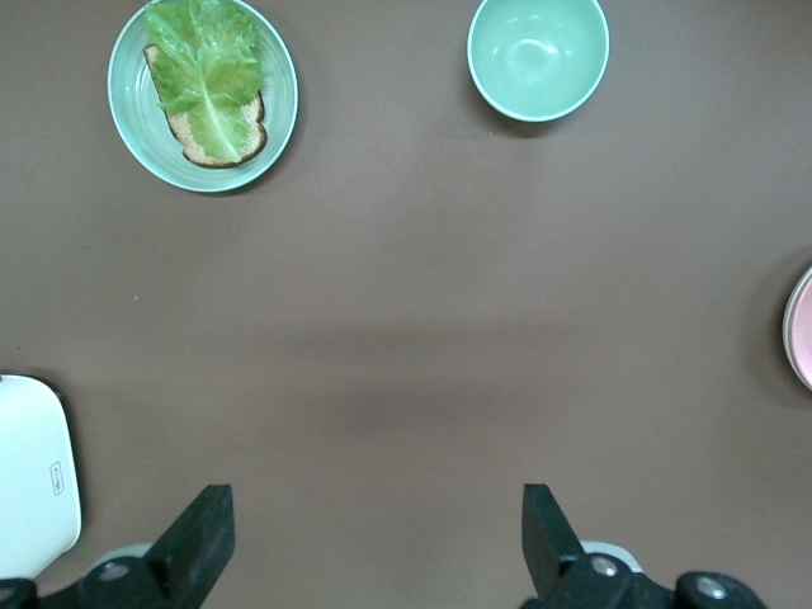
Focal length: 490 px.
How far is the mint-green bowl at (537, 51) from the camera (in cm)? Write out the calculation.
True span: about 13.3 cm
Edges: (468, 60), (607, 60)
Span in pixels = 607 - 468 = 139 px
Distance from the camera = focal length * true span / span in pixels = 490 * 13.3 / 139 = 46.9 cm
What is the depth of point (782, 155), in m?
0.522
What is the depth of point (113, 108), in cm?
50.8
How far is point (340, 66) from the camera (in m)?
0.519
